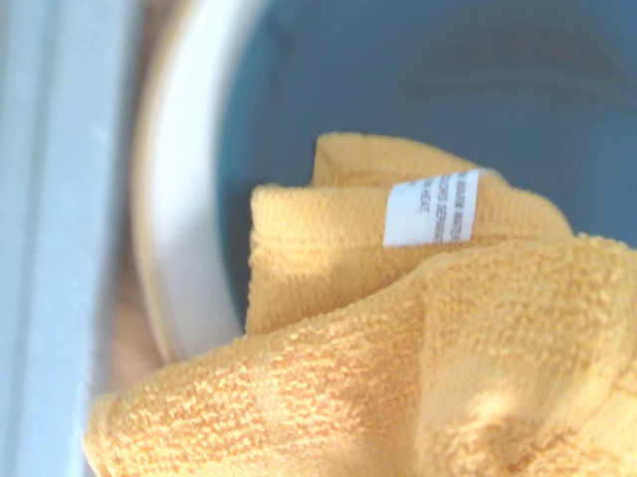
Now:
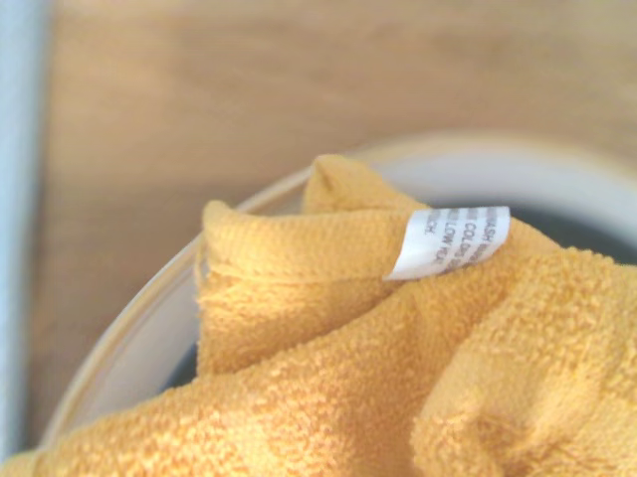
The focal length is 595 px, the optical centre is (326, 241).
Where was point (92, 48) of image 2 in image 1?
out of view
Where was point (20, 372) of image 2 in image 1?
[133, 24]
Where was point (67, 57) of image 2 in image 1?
out of view
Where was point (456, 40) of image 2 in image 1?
out of view
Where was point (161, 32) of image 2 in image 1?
out of view
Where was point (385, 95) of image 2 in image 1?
out of view
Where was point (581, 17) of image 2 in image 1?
out of view
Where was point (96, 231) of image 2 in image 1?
out of view
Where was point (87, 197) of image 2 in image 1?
out of view
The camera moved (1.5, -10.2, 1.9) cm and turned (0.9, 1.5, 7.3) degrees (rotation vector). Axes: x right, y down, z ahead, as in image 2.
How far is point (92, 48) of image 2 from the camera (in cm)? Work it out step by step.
Match in image 1: out of view, so can't triangulate
Depth by eye ≈ 18.9 cm
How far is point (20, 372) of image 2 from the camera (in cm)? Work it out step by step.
Match in image 1: (133, 24)
Lens distortion: small
Without the rotation = (133, 24) rotated by (-0.9, -1.5, -7.3) degrees = (91, 60)
Shift in y = 60 − 372 = -312 px
Pixels from centre = 60 − 241 = -181 px
Depth = (focal length × move down − pixels from centre × move ahead) / shift = (595 × (-10.2) − (-181) × 1.9) / (-312) = (-6069 − (-343.9)) / (-312) = -5725.1 / (-312) = 18.3 cm
